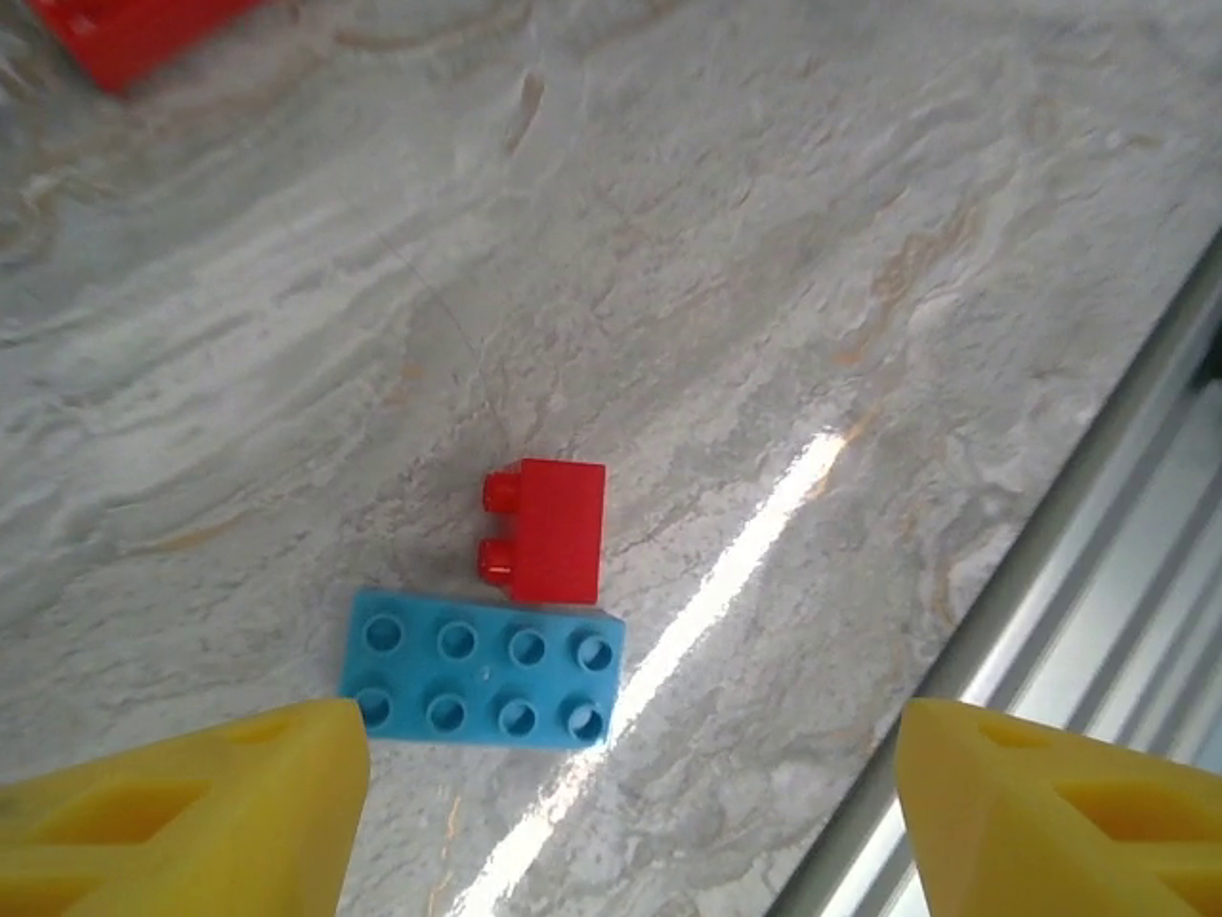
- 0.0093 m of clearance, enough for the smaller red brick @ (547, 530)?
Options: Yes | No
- No
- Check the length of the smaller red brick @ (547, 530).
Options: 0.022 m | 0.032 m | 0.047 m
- 0.032 m
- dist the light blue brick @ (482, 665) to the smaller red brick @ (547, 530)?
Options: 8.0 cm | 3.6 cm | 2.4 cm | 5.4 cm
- 3.6 cm
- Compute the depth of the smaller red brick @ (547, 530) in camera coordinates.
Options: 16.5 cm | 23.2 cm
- 16.5 cm
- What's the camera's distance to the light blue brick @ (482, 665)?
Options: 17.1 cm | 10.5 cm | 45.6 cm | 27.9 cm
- 17.1 cm
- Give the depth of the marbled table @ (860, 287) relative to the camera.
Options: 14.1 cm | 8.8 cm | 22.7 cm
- 22.7 cm
